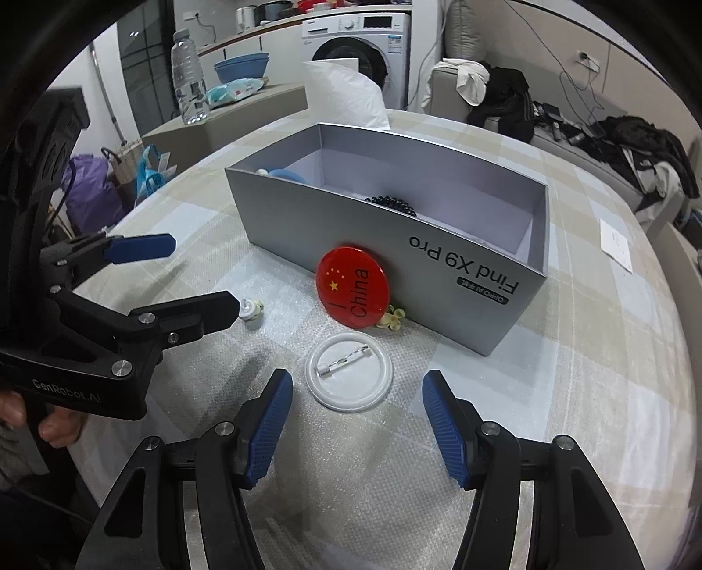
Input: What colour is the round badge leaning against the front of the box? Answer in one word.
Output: Red
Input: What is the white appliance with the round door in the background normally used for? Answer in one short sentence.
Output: It is used for washing clothes.
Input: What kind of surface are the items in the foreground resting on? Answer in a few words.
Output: A table with a checked cloth
Input: If you measured straight from the point located at (250, 308) to the white pin badge located at (350, 371) with a ruler, what would you get, in inches?
Output: About 2.5 in
Input: Along the viewing direction, how far away is the red China badge located at (352, 286), in inches?
Output: About 5.1 in
Input: From where the camera stands, is the point located at (250, 308) or the grey box located at (439, 281) closer?
Output: The grey box
